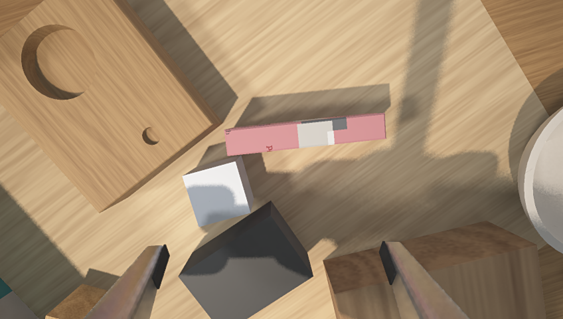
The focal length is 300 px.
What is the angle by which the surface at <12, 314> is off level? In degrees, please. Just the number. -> 90
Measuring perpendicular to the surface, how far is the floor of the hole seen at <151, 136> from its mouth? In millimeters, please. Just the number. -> 3
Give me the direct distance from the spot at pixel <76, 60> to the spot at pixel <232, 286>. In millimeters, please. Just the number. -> 135
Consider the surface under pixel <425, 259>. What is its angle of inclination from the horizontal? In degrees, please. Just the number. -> 90
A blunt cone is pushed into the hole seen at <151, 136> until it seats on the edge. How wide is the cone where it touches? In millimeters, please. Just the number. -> 9
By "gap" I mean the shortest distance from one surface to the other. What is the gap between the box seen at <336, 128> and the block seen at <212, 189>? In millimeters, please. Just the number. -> 4
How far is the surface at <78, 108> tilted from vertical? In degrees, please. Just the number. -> 90
